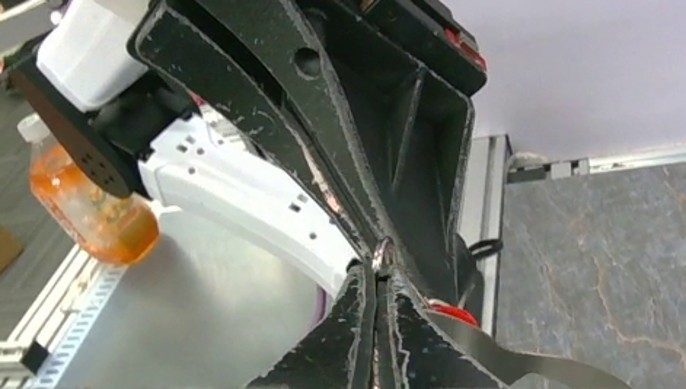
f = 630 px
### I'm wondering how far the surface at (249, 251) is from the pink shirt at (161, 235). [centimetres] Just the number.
Pink shirt not found.

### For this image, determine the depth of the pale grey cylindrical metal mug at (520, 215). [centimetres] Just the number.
Not in frame.

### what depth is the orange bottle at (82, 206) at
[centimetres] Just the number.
73.5

